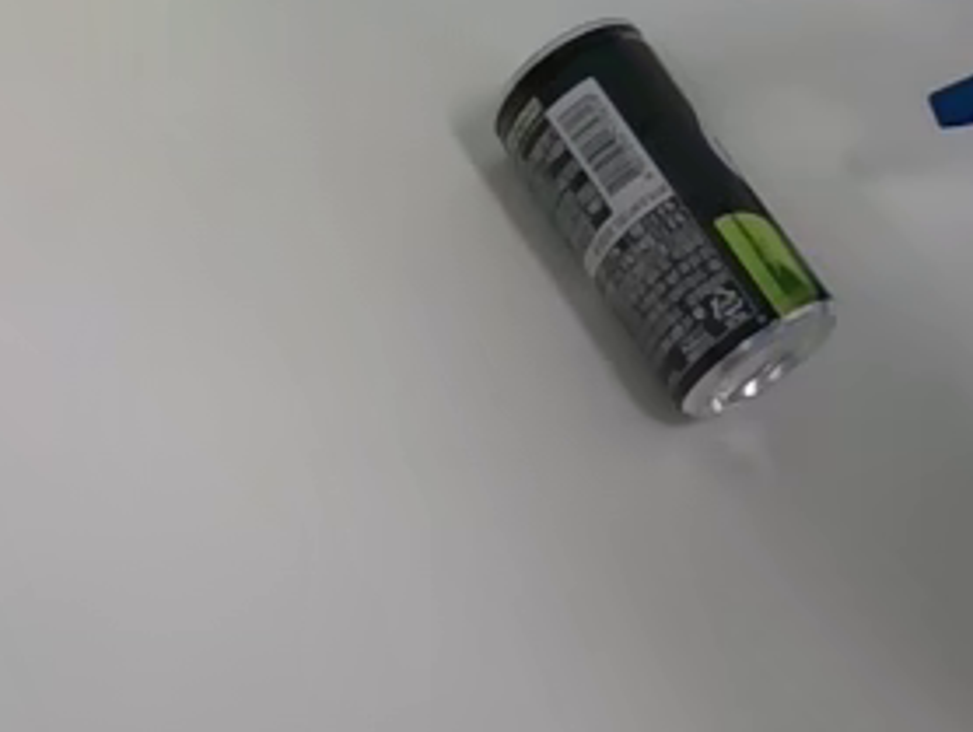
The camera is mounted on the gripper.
(1) Looking at the can, how wide is it (m)? No need to be exact.
Solution: 0.05 metres
